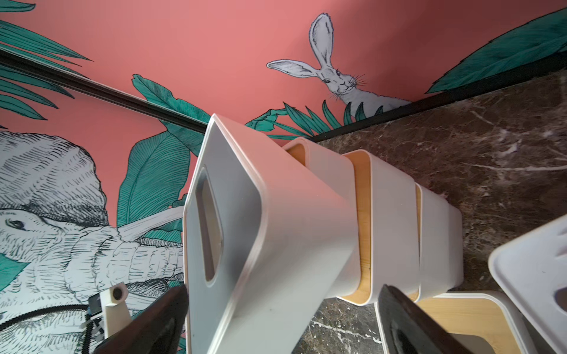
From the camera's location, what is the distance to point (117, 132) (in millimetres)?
660

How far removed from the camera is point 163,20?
1.210 feet

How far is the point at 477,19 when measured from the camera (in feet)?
0.874

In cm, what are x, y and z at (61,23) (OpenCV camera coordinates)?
(-45.9, -31.2, 41.6)

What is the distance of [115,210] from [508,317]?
920 millimetres

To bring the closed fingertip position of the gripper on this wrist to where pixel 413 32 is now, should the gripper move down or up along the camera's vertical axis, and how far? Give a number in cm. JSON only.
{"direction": "up", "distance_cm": 26.1}

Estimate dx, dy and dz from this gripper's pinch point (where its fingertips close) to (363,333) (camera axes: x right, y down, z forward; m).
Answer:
(0.181, 0.258, 0.338)

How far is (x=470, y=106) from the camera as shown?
1.162ft

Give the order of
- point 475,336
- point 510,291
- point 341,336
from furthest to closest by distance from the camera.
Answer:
1. point 341,336
2. point 475,336
3. point 510,291

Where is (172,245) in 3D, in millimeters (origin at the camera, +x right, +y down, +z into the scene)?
(-402, 219, 739)

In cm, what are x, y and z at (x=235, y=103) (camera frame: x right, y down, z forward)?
(-14.0, -22.5, 61.0)

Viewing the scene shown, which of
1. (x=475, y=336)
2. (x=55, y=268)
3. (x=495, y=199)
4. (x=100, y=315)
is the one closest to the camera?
(x=475, y=336)

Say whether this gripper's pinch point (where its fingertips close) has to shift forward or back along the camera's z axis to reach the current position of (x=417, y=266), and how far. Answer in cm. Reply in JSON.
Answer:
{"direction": "forward", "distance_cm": 11.6}

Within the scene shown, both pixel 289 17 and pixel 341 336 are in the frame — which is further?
pixel 341 336

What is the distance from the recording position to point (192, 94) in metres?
0.604

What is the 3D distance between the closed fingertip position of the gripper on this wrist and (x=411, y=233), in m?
0.180

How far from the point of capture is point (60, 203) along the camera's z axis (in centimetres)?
58.2

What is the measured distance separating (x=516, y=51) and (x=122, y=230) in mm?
1015

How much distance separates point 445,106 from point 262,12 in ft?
1.229

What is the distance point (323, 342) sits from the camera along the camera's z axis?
51.0 cm

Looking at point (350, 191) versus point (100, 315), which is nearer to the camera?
point (350, 191)

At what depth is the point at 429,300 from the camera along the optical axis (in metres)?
0.305

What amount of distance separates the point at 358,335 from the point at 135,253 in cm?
71.7

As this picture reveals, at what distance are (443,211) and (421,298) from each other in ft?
0.370

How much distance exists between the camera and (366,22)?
0.299 meters

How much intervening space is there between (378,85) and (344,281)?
1.348 feet

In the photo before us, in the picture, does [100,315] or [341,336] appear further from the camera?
[341,336]
